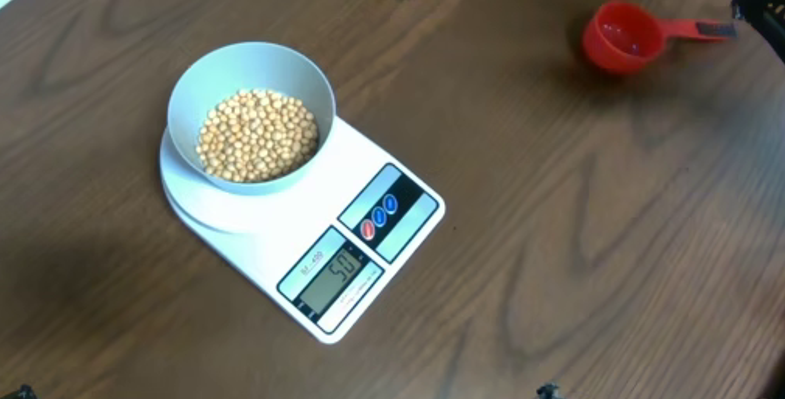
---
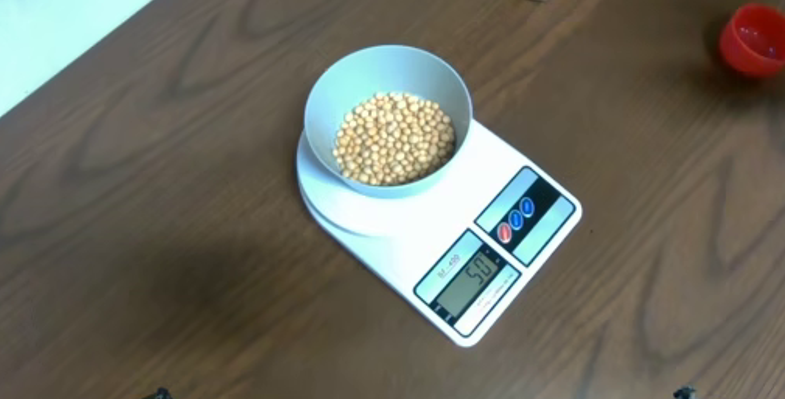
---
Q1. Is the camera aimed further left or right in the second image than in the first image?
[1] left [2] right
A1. [1]

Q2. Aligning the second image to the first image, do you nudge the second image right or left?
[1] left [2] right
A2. [1]

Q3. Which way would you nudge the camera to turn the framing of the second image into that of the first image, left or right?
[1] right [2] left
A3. [1]

